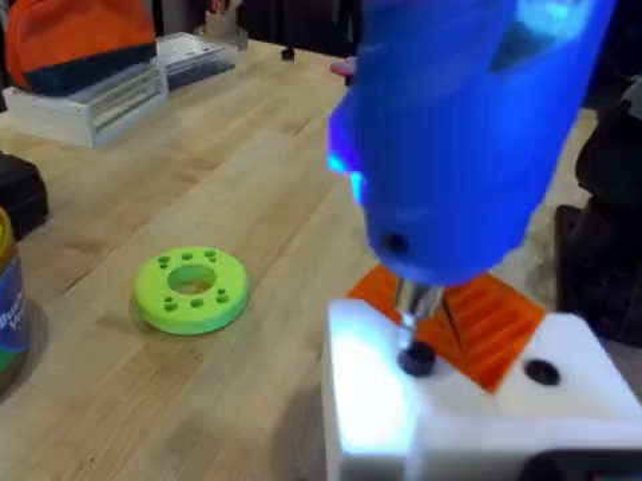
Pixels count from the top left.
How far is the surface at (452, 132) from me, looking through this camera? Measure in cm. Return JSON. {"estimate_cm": 9.0}
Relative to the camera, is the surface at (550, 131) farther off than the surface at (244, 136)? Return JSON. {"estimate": false}
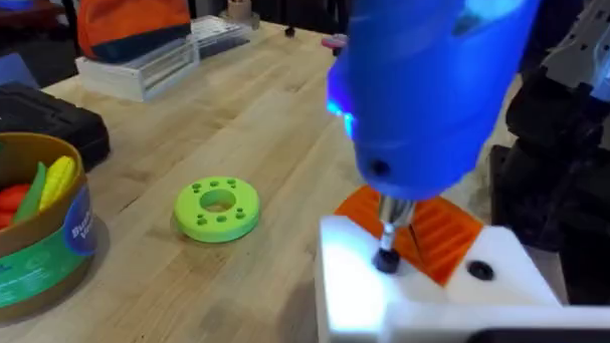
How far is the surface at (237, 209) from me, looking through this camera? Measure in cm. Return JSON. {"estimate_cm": 38.2}
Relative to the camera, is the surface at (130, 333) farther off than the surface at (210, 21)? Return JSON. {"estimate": false}
